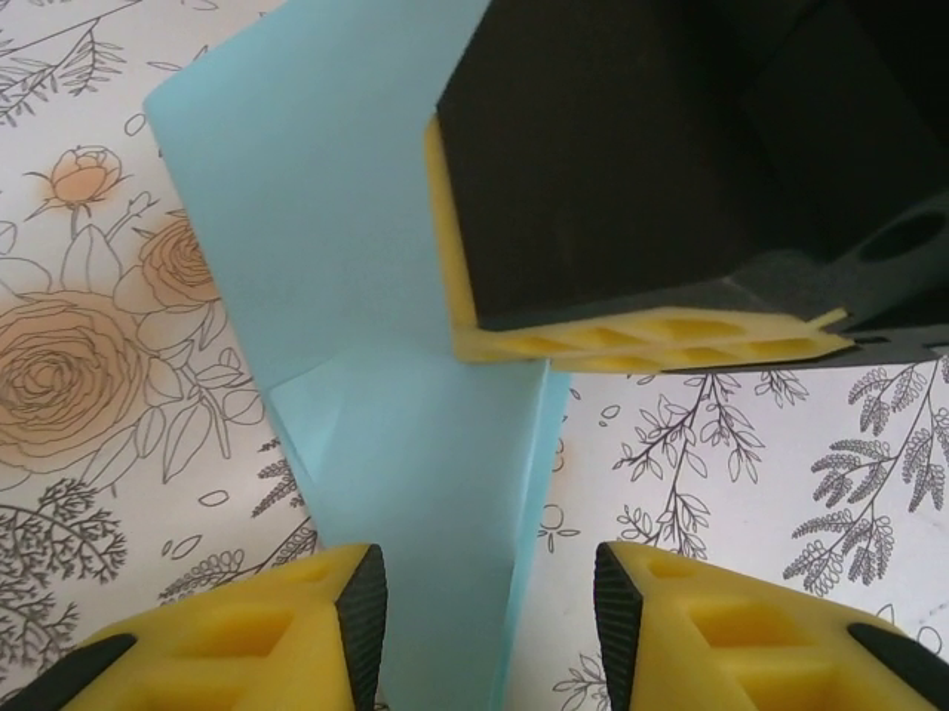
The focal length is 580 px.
To center the paper near (x=328, y=222) on the tool axis, the gripper moves 0.041 m left and 0.038 m up.
The z-distance from the camera to the paper near (x=328, y=222) is 0.148 m.
